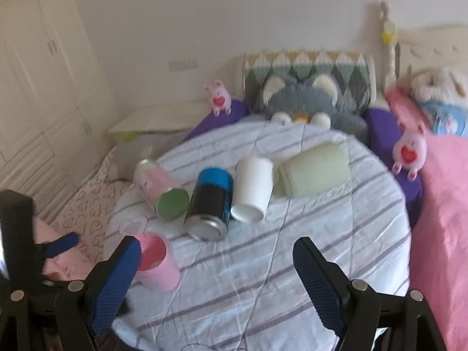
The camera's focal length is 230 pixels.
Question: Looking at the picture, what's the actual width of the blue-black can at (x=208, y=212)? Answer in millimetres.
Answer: Maybe 61 millimetres.

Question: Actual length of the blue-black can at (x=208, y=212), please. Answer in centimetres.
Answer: I'd put the blue-black can at (x=208, y=212) at 12.3 centimetres.

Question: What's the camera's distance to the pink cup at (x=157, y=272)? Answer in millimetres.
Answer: 252 millimetres.

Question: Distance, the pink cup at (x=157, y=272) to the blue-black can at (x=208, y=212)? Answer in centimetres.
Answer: Estimated: 10.8 centimetres.

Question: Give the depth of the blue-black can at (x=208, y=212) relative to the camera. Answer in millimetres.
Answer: 313 millimetres, roughly.

